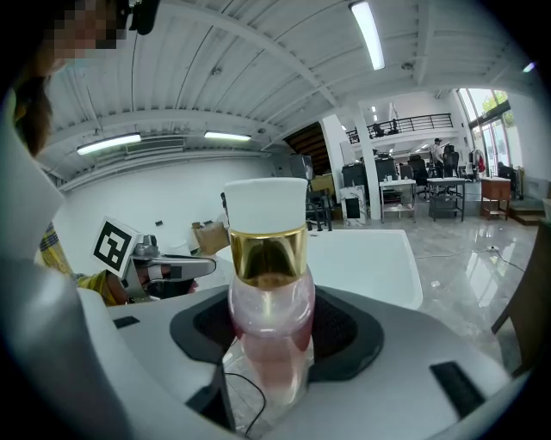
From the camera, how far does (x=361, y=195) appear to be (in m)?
2.246

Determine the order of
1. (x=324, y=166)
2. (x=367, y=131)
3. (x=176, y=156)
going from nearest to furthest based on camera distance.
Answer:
(x=367, y=131)
(x=176, y=156)
(x=324, y=166)

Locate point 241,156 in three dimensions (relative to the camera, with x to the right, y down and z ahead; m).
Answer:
(-1.197, -2.182, 4.076)

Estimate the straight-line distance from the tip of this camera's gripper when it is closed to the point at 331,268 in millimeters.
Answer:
700

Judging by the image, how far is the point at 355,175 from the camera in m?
2.789

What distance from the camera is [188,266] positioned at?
0.174 m

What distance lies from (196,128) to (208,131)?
0.510 m

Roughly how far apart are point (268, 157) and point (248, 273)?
5.726 metres

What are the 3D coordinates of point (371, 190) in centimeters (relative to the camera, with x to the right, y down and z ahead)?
(203.9, -66.1, 240.7)

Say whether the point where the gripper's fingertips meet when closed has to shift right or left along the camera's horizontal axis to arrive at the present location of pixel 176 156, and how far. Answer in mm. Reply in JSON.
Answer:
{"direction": "left", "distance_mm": 2415}

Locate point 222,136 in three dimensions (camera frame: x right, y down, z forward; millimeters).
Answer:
(-1157, -1815, 2376)

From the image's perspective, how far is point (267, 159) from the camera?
5074mm

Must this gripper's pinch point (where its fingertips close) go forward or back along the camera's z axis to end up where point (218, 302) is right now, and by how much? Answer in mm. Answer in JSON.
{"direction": "back", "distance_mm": 34}

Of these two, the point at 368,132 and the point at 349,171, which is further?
the point at 349,171

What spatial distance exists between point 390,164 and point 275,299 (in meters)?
3.498

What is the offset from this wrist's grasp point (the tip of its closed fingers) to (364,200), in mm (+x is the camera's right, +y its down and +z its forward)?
(1779, -464, 2217)

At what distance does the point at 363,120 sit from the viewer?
6.658 ft

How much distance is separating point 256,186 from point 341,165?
4175mm

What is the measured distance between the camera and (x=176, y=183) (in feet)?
9.314

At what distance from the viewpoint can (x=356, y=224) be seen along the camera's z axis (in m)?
2.452

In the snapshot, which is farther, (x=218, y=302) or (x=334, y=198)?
(x=334, y=198)

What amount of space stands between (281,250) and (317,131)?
14.350ft

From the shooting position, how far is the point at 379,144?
586.1 centimetres

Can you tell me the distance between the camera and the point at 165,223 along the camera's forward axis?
2653mm

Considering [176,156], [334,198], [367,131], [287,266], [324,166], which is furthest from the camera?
[324,166]

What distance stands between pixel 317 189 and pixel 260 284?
139.84 inches

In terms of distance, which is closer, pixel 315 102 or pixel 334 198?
pixel 315 102
